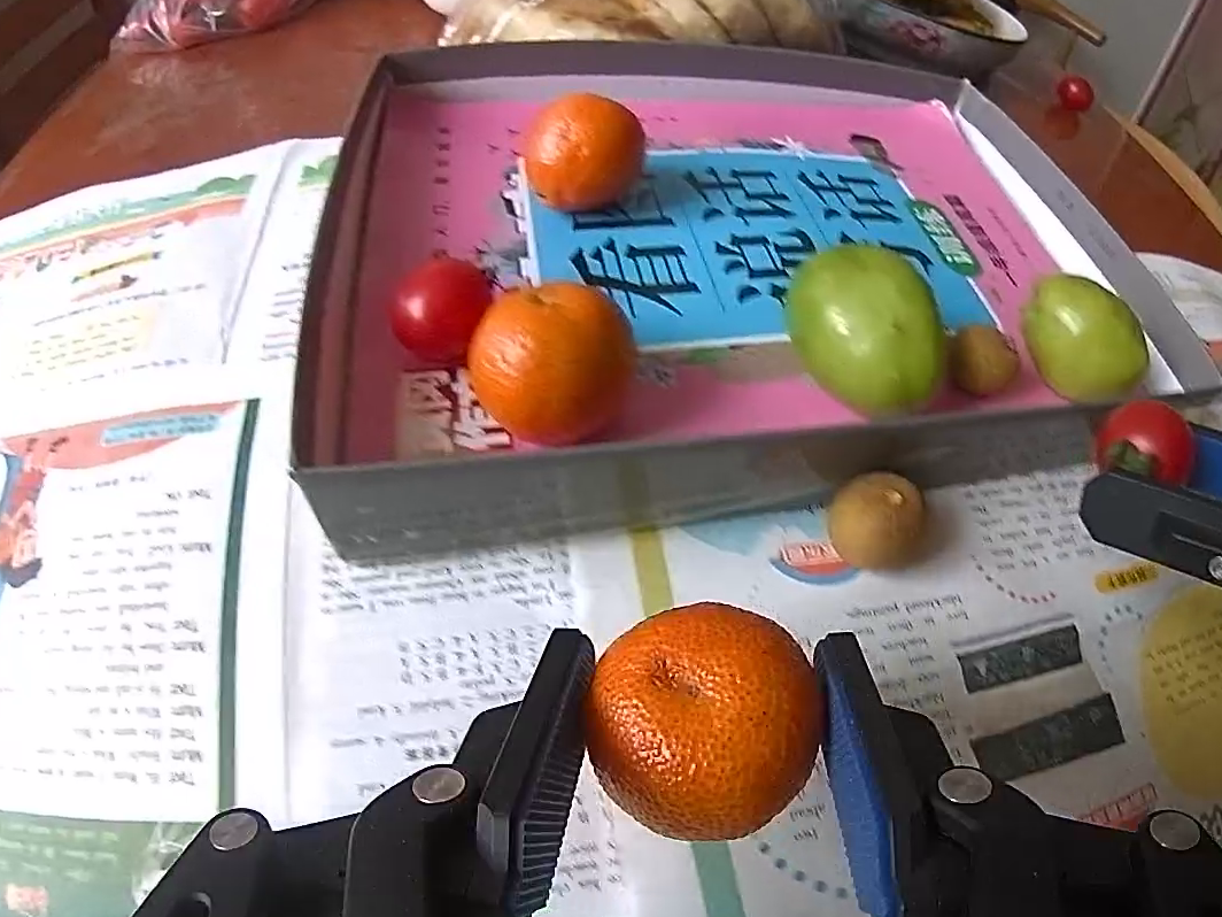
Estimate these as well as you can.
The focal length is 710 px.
Q1. Looking through the camera, which side of the tangerine at <549, 363> does the small brown fruit at <874, 514> sit on, right or left? Answer in JSON.
A1. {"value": "right"}

Q2. Which of the tangerine at <549, 363> or the small brown fruit at <874, 514> would come nearer the other if slid rightward in the camera's view? Answer in JSON.
A2. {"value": "the tangerine"}

